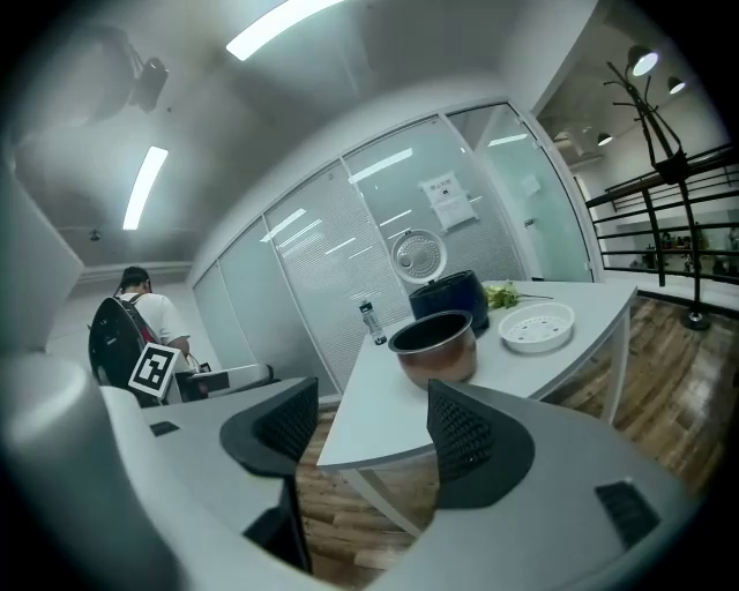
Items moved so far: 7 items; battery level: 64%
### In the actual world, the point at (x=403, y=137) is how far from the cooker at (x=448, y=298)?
approx. 1726 millimetres

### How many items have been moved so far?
So far, 7 items have been moved.

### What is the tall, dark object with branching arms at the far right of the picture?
It is a coat rack.

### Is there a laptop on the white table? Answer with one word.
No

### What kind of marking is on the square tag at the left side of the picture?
It has a black-and-white blocky marker pattern.

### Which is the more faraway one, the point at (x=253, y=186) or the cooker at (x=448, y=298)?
the point at (x=253, y=186)

